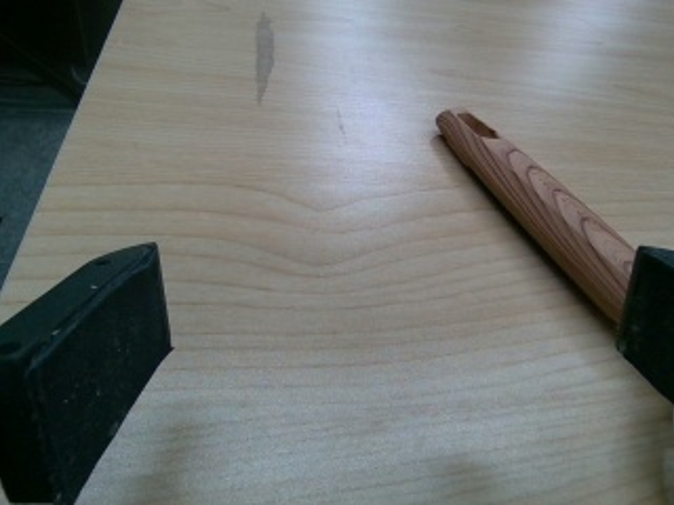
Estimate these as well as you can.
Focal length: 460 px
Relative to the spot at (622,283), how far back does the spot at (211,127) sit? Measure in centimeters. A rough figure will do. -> roughly 5 cm
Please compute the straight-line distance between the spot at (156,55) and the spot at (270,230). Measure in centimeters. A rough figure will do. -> roughly 12 cm
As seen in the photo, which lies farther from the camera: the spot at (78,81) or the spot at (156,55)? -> the spot at (78,81)
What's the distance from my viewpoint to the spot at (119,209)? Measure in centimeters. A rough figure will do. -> roughly 15 cm
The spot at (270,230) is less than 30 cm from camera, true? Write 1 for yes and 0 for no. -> 1
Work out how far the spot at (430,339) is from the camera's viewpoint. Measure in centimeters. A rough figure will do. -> roughly 13 cm
